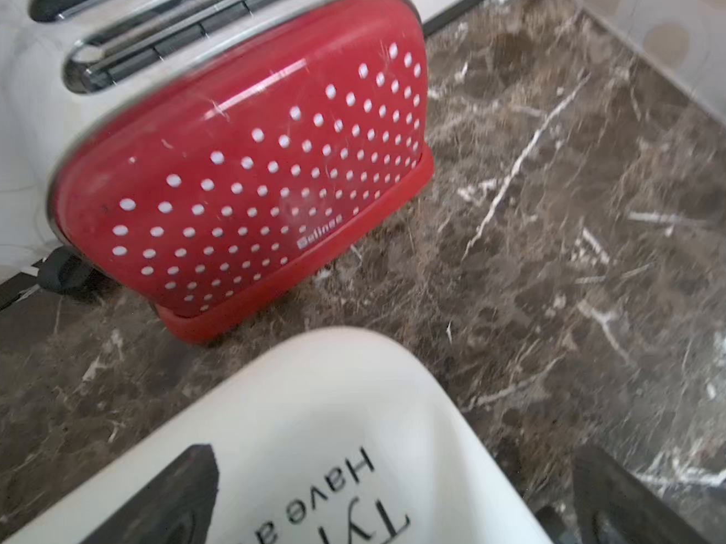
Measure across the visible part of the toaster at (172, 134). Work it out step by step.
Physical size ≈ 22.4 cm
Opposite edges: (36, 188), (424, 36)
Size in the image = √((424 − 36)² + (188 − 36)²) = 417 px
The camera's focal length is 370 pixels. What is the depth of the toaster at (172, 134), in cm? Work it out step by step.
Distance = focal length × physical size ÷ size in the image = 370 × 22.4 ÷ 417 = 19.9 cm
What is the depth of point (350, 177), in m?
0.277
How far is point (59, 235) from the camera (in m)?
0.191
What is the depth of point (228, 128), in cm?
18.9
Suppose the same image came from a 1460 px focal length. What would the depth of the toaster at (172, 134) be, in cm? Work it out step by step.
Distance = focal length × physical size ÷ size in the image = 1460 × 22.4 ÷ 417 = 78.4 cm
